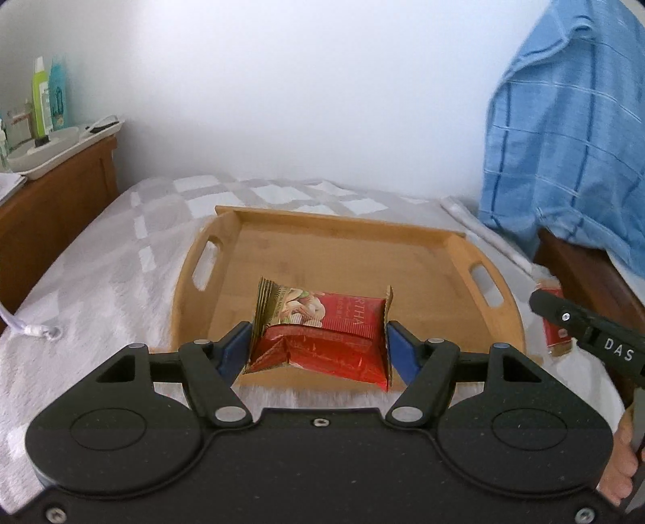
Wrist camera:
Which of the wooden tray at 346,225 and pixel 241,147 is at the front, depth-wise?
The wooden tray at 346,225.
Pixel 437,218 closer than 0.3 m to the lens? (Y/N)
N.
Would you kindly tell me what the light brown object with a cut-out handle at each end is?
It is a wooden serving tray.
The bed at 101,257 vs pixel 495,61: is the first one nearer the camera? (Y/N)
Y.
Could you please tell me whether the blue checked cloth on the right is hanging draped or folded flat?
Hanging draped
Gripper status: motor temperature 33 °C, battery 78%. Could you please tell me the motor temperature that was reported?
The reported motor temperature is 33 °C.
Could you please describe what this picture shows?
A black gripper with blue pads is at a red and gold snack packet on a wooden tray, which rests on a bed with a white and grey cover, with bottles on a cabinet to the left and a blue checked cloth to the right.
